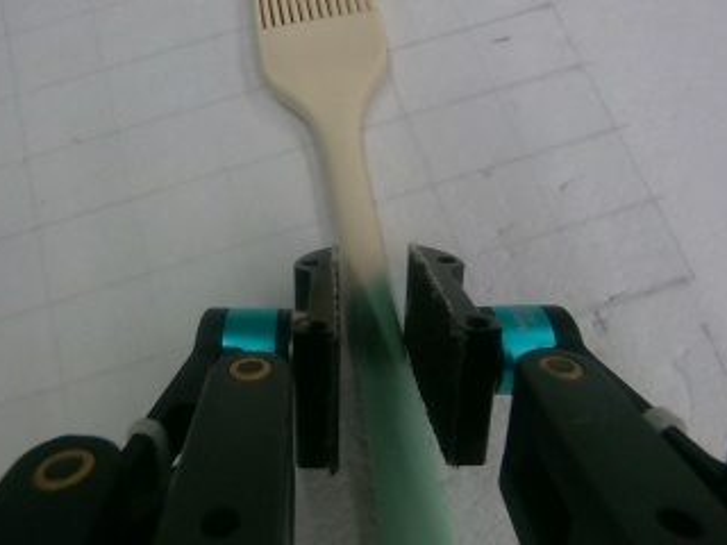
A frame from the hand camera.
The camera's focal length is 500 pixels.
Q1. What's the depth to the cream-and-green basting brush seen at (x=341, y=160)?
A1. 120 mm

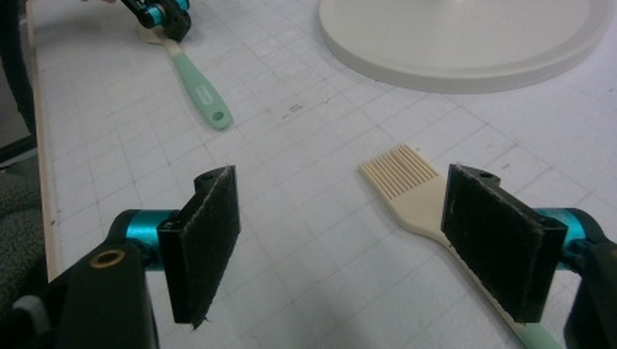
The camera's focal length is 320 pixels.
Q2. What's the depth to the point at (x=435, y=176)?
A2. 157 mm

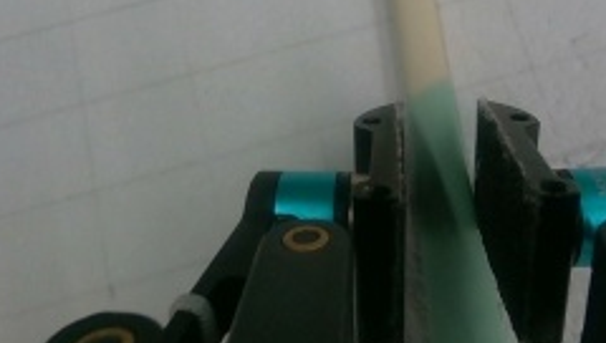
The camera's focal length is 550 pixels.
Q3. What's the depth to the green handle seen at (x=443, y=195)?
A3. 95 mm

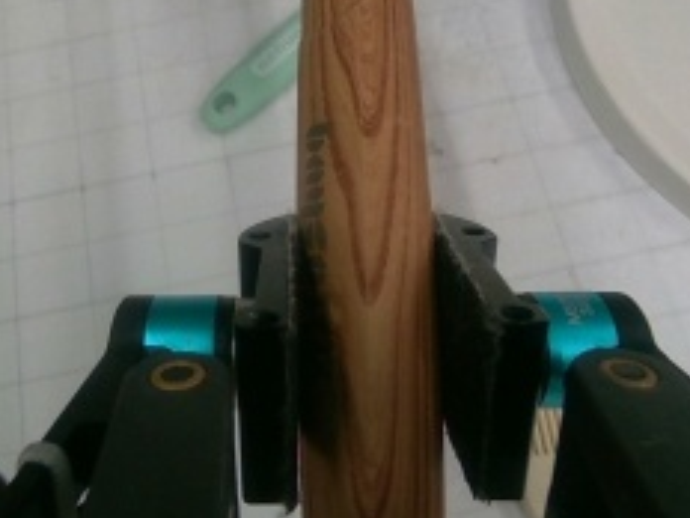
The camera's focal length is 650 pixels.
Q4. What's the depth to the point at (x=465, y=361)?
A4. 75 mm

